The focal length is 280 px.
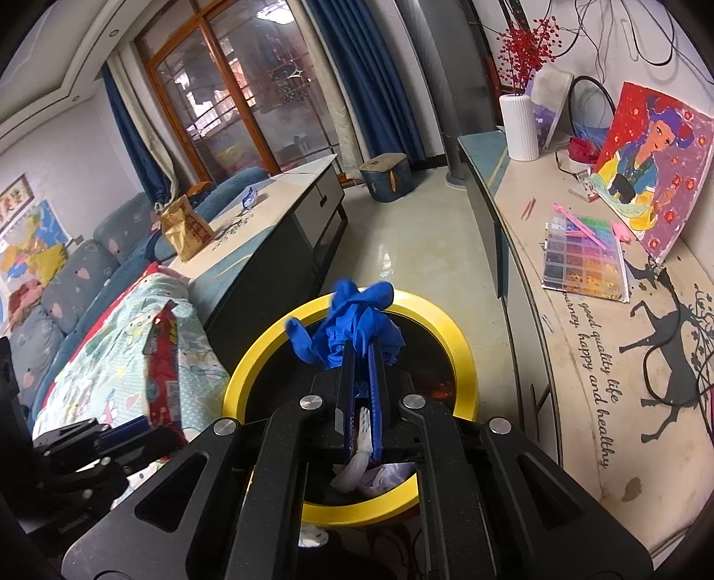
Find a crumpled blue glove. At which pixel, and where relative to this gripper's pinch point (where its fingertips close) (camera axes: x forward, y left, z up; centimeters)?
(352, 319), offset (-0.2, 0.3, 2.0)

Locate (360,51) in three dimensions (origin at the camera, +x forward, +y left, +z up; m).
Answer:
(1.290, -0.028, 1.482)

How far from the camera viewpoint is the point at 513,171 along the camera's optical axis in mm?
597

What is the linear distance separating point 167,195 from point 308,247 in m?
2.046

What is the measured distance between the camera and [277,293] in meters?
0.927

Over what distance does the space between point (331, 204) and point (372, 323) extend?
1.405m

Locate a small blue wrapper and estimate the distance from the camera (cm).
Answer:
[249, 196], 118.8 cm

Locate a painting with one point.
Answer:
(646, 164)

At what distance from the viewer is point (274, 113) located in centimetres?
201.5

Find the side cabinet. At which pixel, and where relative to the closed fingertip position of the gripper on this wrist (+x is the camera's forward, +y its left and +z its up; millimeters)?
[580, 357], offset (105, -261, -49)

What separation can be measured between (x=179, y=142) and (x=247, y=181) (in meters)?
1.163

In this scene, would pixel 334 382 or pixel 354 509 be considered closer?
pixel 334 382

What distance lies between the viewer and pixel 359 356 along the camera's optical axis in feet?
0.369

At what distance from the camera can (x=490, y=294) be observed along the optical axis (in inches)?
35.33

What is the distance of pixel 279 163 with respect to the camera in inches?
92.72

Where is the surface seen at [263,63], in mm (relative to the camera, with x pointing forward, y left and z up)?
(1698, 800, 1900)

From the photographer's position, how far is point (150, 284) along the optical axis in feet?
1.628

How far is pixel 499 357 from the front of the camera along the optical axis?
71.7 centimetres

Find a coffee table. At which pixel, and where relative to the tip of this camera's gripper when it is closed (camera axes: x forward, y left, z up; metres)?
[267, 209], offset (0.948, 0.372, 0.346)

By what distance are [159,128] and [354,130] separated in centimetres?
208.8

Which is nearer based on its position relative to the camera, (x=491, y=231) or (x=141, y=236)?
(x=491, y=231)

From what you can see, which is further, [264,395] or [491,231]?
[491,231]

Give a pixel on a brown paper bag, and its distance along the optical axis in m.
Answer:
(185, 227), 0.979 m
